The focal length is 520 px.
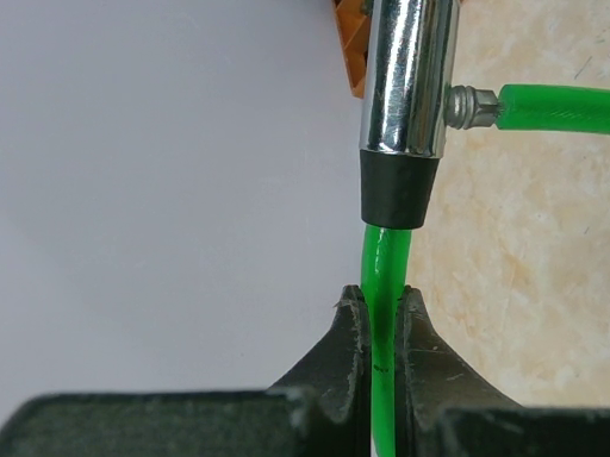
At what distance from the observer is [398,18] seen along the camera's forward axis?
114 millimetres

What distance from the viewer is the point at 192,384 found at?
0.625 meters

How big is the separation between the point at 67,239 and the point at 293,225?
273 mm

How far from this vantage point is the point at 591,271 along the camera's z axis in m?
0.417

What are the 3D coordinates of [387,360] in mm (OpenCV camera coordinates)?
(15, 24, 91)

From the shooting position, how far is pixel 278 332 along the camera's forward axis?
26.90 inches

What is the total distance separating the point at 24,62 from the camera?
65.4 centimetres

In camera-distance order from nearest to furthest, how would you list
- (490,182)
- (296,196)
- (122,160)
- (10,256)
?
(490,182) < (10,256) < (122,160) < (296,196)

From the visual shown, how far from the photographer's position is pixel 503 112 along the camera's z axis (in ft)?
0.404

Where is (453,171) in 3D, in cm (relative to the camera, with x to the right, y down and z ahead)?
(17.8, -6.8, 59.9)

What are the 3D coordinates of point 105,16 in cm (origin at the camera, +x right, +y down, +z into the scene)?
(-25.2, -27.3, 71.0)

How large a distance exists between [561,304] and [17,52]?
0.661 m

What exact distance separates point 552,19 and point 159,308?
535 millimetres

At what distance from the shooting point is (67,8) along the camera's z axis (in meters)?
0.693

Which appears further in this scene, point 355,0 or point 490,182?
point 355,0

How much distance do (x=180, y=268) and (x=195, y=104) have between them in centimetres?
22.7

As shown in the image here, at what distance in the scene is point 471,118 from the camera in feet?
0.402

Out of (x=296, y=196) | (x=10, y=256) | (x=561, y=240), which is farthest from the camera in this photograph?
(x=296, y=196)

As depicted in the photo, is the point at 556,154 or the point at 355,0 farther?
the point at 355,0

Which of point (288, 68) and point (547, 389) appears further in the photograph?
point (288, 68)

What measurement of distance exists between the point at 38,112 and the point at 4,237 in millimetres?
151

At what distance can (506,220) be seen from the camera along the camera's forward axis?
514mm

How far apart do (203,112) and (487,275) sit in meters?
0.436
